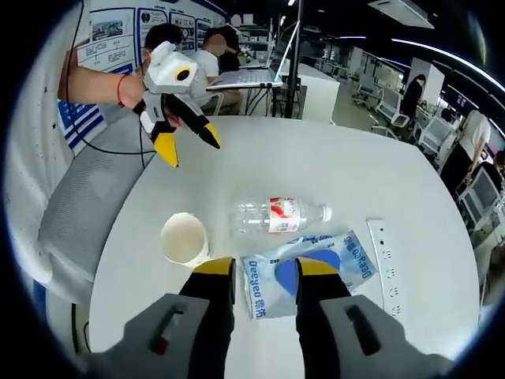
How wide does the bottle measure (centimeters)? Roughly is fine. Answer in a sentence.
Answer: I'd estimate 6 centimetres.
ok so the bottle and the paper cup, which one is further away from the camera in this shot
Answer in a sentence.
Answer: The bottle is further away.
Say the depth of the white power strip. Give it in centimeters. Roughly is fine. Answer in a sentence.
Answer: Its depth is about 22 centimetres.
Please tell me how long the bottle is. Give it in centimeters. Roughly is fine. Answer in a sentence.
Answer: It's 18 centimetres long.
